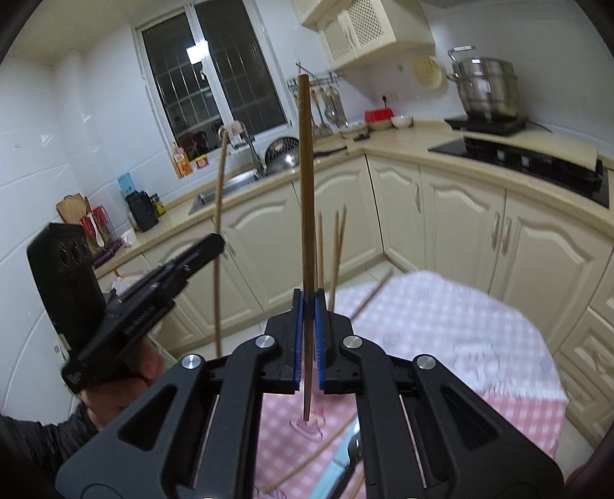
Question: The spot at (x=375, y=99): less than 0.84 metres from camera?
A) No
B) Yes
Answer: A

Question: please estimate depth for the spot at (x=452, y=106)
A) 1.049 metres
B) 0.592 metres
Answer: A

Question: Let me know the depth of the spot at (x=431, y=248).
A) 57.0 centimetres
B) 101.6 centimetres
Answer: B

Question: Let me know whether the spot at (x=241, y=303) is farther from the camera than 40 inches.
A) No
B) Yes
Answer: B

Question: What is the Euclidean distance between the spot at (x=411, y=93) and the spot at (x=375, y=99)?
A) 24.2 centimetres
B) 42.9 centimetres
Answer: B

